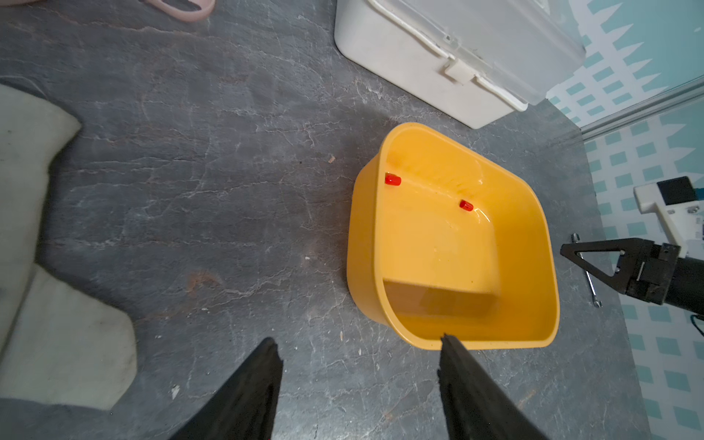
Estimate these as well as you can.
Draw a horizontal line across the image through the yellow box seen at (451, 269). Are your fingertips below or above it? below
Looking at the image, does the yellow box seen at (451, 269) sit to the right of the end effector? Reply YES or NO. YES
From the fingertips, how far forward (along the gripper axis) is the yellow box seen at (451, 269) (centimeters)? 16.0
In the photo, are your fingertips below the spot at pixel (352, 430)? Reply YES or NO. NO
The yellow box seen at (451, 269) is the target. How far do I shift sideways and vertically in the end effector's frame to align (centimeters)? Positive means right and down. (10.9, 9.1)
